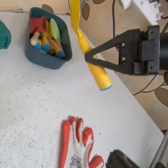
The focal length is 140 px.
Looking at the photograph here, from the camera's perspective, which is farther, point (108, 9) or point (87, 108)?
point (108, 9)

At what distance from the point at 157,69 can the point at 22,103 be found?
29.3 centimetres

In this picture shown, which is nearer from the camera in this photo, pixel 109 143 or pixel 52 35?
pixel 109 143

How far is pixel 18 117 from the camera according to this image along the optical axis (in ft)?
1.058

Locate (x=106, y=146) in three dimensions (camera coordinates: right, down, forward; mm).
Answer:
(59, 175, 462)

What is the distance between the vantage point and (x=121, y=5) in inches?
10.54

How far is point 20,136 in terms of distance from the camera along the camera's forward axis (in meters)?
0.304

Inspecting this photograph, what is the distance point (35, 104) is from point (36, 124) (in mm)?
51

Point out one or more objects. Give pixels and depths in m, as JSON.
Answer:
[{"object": "storage box", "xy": [45, 61], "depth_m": 0.436}]

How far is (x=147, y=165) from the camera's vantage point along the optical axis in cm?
53.6

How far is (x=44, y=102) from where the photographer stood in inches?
15.52

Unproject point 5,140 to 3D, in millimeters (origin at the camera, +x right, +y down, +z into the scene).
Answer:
(-170, 118, 278)

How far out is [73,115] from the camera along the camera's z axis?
1.444 feet

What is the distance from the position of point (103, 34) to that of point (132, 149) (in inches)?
21.00

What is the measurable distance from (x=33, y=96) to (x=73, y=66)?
237 mm

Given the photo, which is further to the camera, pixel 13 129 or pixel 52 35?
pixel 52 35

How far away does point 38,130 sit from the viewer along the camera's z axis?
0.341 meters

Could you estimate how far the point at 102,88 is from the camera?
28.1cm
